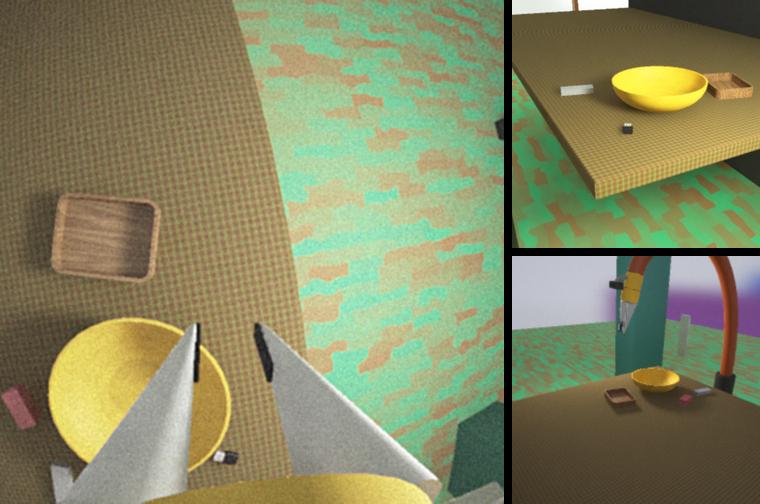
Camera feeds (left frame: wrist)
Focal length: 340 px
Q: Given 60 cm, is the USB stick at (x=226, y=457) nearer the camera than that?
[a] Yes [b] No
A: [a]
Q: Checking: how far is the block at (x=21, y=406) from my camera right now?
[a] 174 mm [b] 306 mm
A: [b]
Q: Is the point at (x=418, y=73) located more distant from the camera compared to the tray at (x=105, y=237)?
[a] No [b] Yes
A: [b]
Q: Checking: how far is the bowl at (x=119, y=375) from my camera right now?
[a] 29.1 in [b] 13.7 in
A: [b]
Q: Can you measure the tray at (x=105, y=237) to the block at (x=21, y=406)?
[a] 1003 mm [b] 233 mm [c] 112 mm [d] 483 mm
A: [b]
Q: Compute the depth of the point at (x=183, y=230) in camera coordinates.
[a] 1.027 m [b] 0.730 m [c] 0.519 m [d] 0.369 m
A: [d]
